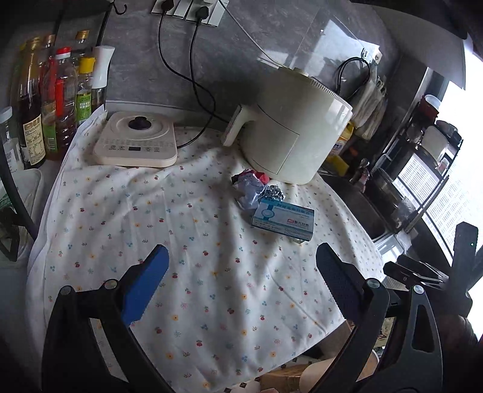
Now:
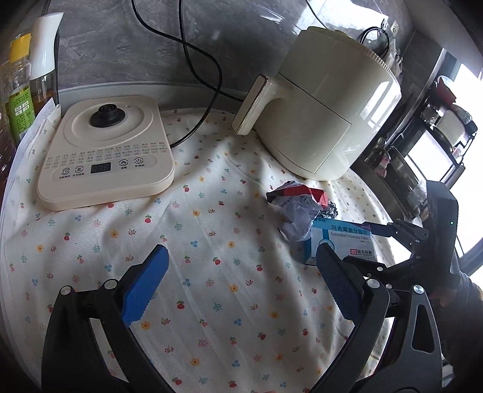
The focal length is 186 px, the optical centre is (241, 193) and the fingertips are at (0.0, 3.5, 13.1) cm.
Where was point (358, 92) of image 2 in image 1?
[305, 113]
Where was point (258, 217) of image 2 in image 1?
[223, 190]
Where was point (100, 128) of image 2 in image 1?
[135, 129]
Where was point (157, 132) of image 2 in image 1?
[170, 137]
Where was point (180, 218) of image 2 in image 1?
[174, 181]
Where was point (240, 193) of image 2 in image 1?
[215, 178]
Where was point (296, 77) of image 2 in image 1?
[264, 105]
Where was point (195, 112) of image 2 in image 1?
[198, 129]
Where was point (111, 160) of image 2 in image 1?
[141, 146]
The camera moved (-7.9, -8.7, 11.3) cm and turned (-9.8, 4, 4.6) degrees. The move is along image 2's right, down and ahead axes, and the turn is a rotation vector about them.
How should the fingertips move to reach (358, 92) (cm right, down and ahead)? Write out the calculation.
Same point in image 1: (305, 113)
Lens distortion: too large to triangulate
Estimated depth ≈ 19.5 cm
Right of the camera ≈ 16.5 cm
Down from the camera ≈ -14.2 cm
From the fingertips = (right, down, depth) - fingertips = (16.5, -14.2, 19.5) - (0.0, 3.5, 13.1) = (16.5, -17.7, 6.4) cm
If I closed now, would that point be between the fingertips? no
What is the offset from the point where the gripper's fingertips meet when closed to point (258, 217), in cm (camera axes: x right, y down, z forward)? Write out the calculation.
Same point in image 1: (223, 190)
Lens distortion: small
Corrected for the turn = (223, 190) rotated by (9.8, -4, -4.6) degrees = (208, 160)
Shift in y = 160 - 217 = -57 px
Pixels from centre = 160 - 193 = -33 px
Depth = (focal length × move down - pixels from centre × move ahead) / shift = (186 × (-8.7) - (-33) × 11.3) / (-57) = (-1618.2 - (-372.9)) / (-57) = -1245.3 / (-57) = 21.8 cm
Right of the camera = (x - centre x) × depth / focal length = (258 - 241) × 21.8 / 186 = 2.0 cm
Down from the camera = (y - centre y) × depth / focal length = (217 - 193) × 21.8 / 186 = 2.8 cm
From the fingertips = (right, down, depth) - fingertips = (2.0, 2.8, 21.8) - (0.0, 3.5, 13.1) = (2.0, -0.7, 8.7) cm
If I closed now, would that point be between the fingertips? no
